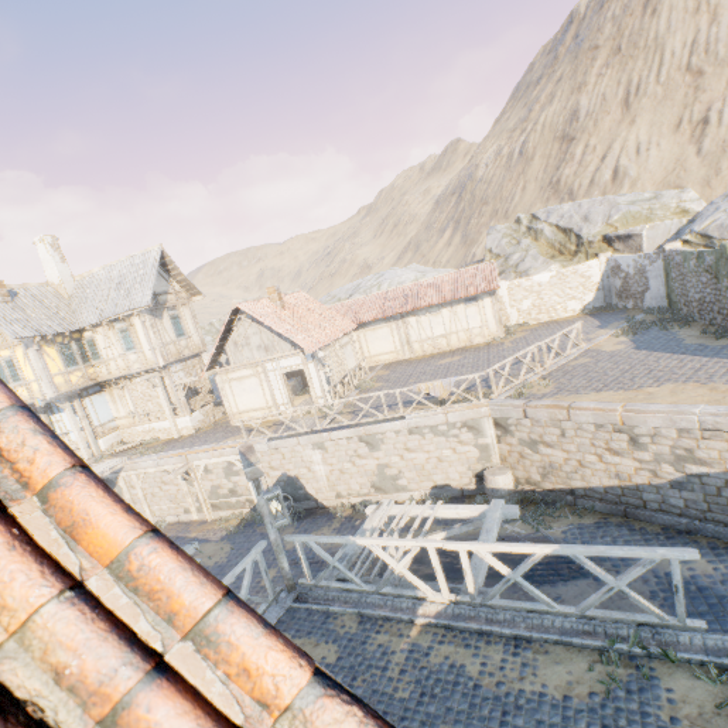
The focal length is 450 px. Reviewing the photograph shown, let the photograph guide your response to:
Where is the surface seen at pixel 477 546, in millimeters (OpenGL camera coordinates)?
(1595, -2625, -6386)

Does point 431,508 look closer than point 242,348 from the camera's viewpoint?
Yes

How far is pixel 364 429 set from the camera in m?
17.4

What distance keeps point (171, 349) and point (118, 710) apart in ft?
83.0

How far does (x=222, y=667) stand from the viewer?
773 mm

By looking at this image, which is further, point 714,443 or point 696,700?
point 714,443

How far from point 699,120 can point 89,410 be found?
5847 centimetres

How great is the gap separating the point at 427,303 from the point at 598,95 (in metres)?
50.2

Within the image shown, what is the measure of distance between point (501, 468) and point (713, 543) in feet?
19.5

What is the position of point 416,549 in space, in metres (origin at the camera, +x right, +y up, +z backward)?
(0.79, -2.87, -6.82)

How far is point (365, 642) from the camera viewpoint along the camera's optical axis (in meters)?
6.54

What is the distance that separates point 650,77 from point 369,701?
69.1m

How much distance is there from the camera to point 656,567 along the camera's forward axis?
11239 millimetres

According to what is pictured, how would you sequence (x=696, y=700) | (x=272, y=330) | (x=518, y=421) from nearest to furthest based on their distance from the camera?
(x=696, y=700) → (x=518, y=421) → (x=272, y=330)

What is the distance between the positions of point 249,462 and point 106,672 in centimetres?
623

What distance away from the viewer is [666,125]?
5023 centimetres

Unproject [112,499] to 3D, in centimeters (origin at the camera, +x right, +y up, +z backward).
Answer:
(-53, -29, -90)

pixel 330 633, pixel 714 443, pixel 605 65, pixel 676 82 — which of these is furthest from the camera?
pixel 605 65

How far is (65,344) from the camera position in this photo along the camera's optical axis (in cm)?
2282

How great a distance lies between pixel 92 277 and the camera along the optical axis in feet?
81.8

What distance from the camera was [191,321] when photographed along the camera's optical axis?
26.0 metres

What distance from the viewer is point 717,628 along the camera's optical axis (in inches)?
363

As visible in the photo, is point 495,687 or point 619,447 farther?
point 619,447
